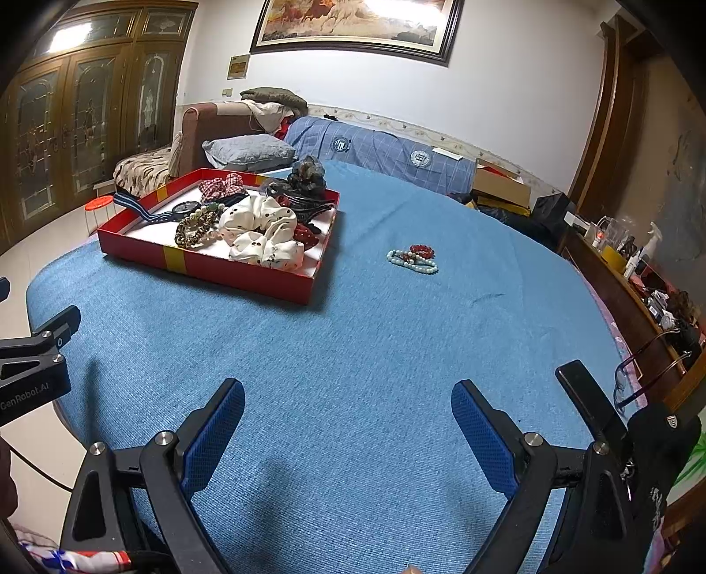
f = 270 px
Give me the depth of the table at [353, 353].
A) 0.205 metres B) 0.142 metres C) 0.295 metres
A) 0.205 metres
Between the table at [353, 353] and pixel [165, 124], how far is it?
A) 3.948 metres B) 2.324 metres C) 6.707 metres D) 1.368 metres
A) 3.948 metres
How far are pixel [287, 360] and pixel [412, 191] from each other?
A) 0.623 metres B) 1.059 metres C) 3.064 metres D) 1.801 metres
A) 0.623 metres
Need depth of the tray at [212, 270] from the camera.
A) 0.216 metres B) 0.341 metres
A) 0.216 metres
